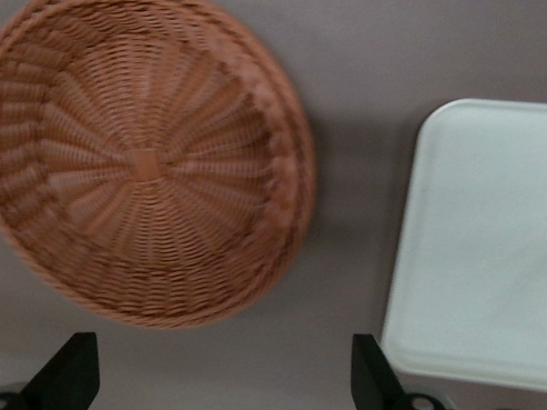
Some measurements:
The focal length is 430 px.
Question: Report the depth value at the tray seen at (490,250). (Unit: centimetres) Return JSON.
Answer: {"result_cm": 38.8}

Question: Report the depth value at the surface at (360,9). (Unit: centimetres) Return JSON.
Answer: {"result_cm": 33.4}

Question: Report the depth value at the surface at (256,62). (Unit: centimetres) Return JSON.
Answer: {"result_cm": 30.4}

Question: Report the depth value at the surface at (325,200). (Unit: centimetres) Return JSON.
Answer: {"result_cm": 39.1}

